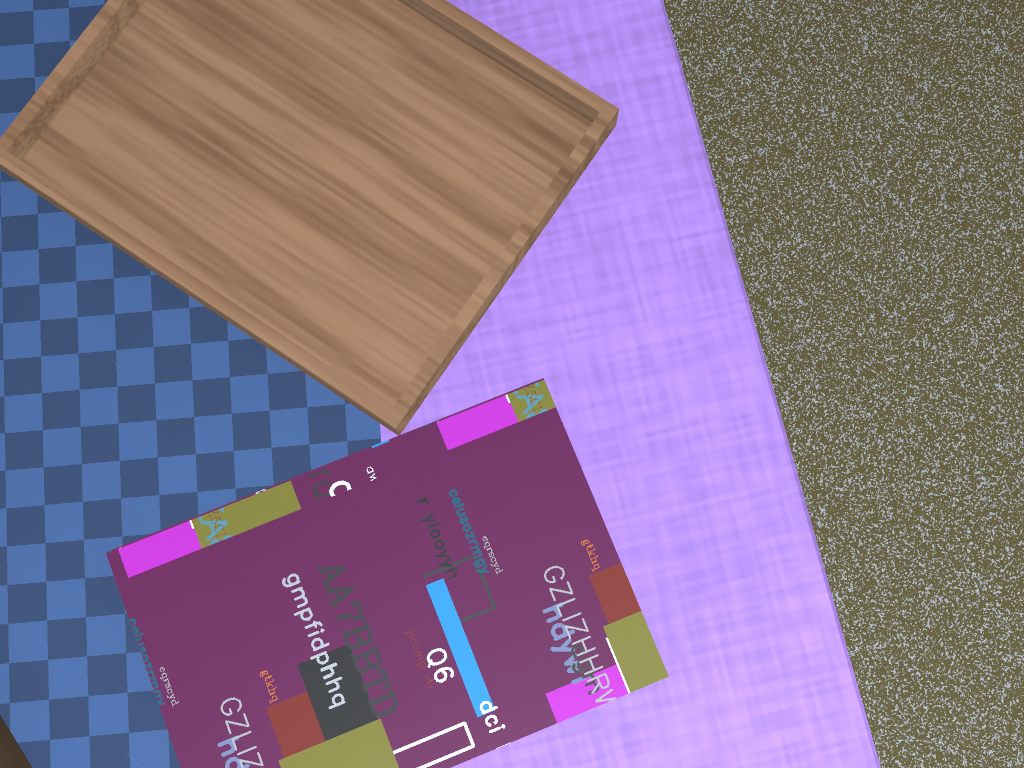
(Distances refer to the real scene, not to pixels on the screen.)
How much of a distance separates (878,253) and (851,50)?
22.5 cm

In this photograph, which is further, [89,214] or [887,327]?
[887,327]

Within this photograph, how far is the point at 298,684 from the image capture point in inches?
24.44

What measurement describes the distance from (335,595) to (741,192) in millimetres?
1015

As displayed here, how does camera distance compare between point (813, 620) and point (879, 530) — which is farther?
point (879, 530)

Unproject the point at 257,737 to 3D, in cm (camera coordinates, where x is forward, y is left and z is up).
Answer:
(61.7, 10.5, -14.6)

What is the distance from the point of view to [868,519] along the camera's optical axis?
58.28 inches

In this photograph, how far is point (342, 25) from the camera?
688mm

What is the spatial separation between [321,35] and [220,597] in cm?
25.9

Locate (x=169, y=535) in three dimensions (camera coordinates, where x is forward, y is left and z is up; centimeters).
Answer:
(63.4, 14.5, -6.4)

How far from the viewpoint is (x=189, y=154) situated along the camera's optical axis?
675mm

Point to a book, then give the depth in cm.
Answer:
[392,603], 62.8 cm

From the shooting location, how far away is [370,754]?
0.615m

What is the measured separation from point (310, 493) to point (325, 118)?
6.79 inches

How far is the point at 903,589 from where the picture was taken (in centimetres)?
146.6

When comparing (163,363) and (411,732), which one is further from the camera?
(163,363)

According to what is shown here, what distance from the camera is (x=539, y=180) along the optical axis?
0.672 meters

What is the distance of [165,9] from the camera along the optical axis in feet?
2.263
